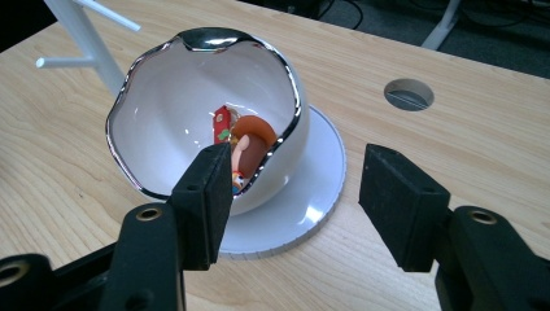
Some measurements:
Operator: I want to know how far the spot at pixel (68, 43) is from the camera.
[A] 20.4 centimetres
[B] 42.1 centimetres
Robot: [B]
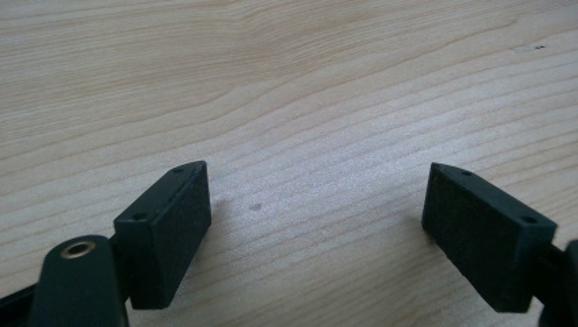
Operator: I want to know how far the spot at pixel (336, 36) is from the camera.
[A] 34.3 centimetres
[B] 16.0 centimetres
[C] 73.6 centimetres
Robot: [B]
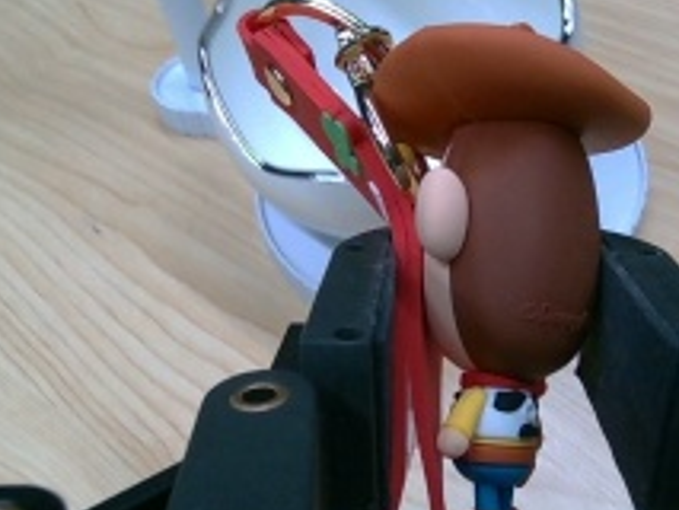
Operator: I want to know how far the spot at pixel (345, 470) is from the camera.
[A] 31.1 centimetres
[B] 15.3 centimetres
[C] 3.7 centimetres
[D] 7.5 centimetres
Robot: [D]
